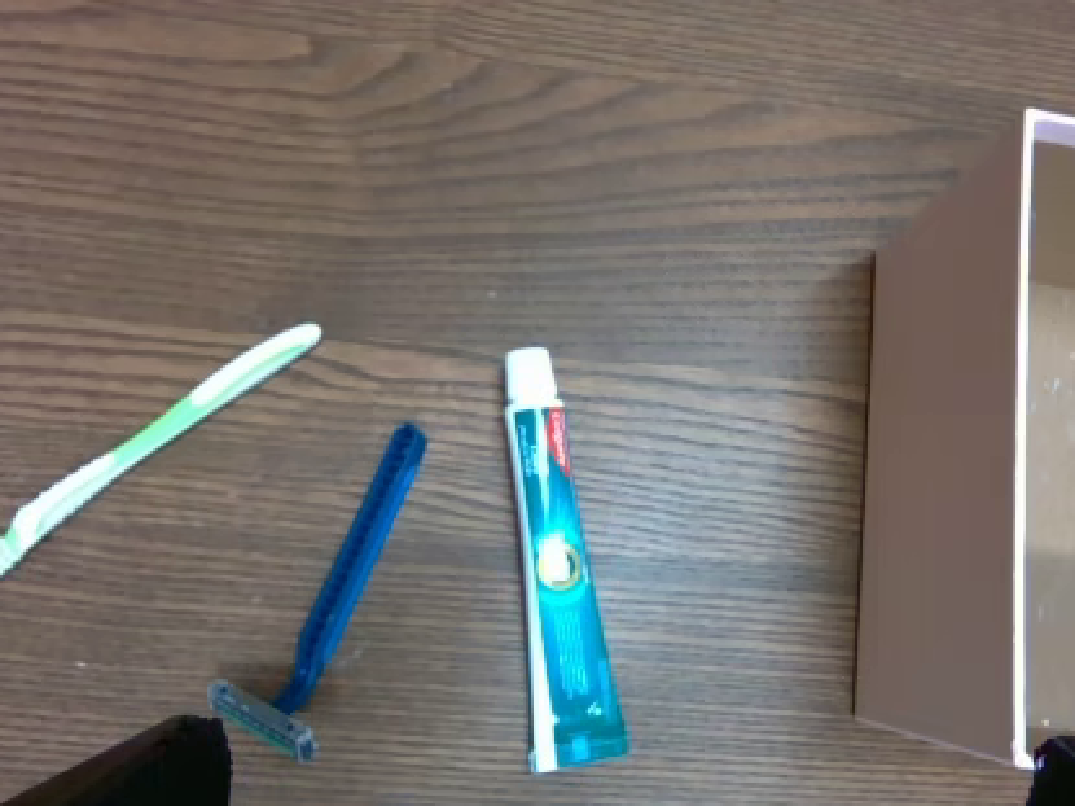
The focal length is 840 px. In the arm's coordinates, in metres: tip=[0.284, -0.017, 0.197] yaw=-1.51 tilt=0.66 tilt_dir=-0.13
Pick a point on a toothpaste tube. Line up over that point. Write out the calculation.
Toothpaste tube: pixel (578, 729)
Where the gripper would land: (533, 676)
Gap right in the picture ≈ 0.016 m
Gap up in the picture ≈ -0.018 m
Picture right, in the arm's axes = (cos(yaw), sin(yaw)) = (cos(-1.51), sin(-1.51)) = (0.061, -0.998)
Picture up, in the arm's axes = (-sin(yaw), cos(yaw)) = (0.998, 0.061)
Move = gap right * picture right + gap up * picture up = 0.016 * (0.061, -0.998) + (-0.018) * (0.998, 0.061) = (-0.017, -0.017) m
New position = tip + move = (0.284, -0.017) + (-0.017, -0.017) = (0.267, -0.034) m
Distance to move = sqrt((-0.017)^2 + (-0.017)^2) = 0.024 m
Lined up to begin with (within 0.02 m)? 0.024 >= 0.02, so no
